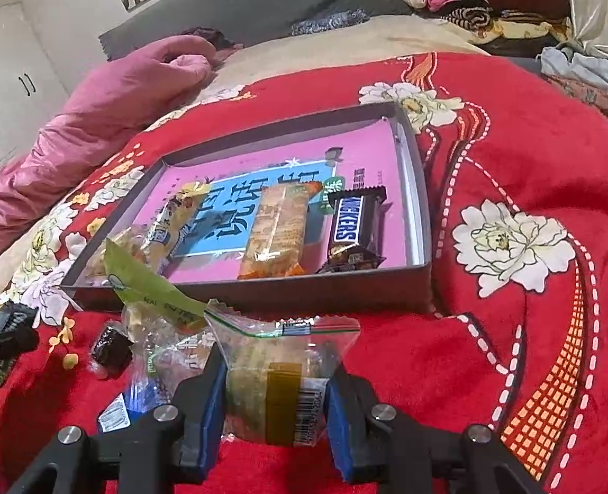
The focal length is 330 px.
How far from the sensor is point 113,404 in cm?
15.2

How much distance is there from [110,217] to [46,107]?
109.97 inches

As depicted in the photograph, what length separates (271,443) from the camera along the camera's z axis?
9.5cm

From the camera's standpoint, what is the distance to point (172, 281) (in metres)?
0.23

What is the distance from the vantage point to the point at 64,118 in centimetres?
62.5

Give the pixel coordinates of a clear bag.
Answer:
(279, 389)

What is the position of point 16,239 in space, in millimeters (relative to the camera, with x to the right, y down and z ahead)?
(-725, -35, 586)

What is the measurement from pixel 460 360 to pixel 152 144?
59.9cm

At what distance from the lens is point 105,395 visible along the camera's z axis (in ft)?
0.58

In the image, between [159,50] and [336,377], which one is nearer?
[336,377]

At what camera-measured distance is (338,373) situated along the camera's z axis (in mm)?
94

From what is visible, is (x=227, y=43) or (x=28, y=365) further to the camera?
(x=227, y=43)

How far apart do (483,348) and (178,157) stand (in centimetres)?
38.8

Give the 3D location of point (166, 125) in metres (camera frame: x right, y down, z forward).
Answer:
(-0.279, -0.257, 0.600)

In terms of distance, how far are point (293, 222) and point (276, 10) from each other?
2.01m

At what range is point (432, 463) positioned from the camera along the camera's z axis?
0.06 metres

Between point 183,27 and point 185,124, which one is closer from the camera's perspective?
point 185,124

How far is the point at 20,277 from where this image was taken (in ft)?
1.18
